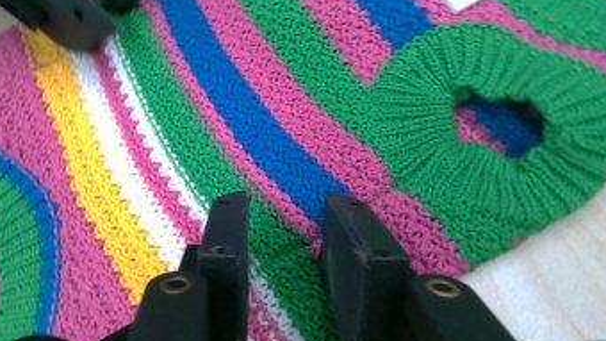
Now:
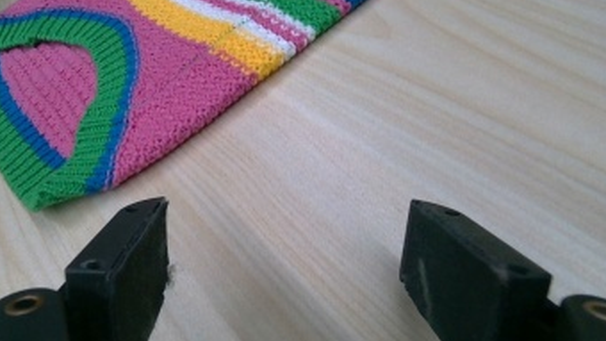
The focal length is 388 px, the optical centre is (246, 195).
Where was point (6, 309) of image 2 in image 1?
on the gripper
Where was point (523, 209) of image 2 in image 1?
out of view
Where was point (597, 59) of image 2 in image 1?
out of view
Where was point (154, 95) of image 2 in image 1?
out of view
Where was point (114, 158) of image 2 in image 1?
out of view
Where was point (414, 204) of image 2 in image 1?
on the gripper
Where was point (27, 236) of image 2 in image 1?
out of view
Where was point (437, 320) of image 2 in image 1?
on the gripper
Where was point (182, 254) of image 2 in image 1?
out of view
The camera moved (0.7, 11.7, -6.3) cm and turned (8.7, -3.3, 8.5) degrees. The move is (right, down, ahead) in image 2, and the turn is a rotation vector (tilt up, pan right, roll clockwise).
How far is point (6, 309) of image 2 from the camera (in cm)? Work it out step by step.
In image 1: it moves with the camera, so can't triangulate
Depth ≈ 6.3 cm
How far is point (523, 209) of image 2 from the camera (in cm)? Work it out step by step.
In image 1: out of view, so can't triangulate
Depth ≈ 11.2 cm
